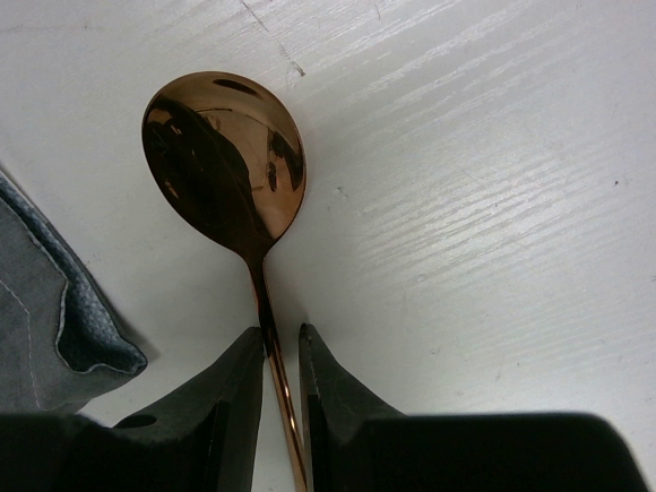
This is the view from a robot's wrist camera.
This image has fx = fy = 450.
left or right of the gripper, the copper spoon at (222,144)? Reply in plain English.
The copper spoon at (222,144) is positioned to the gripper's left.
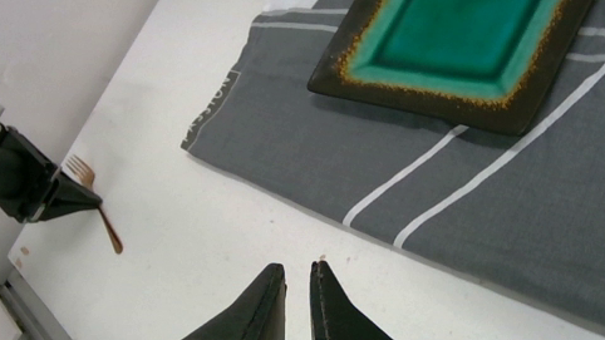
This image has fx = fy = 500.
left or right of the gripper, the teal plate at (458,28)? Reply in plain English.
The teal plate at (458,28) is positioned to the gripper's right.
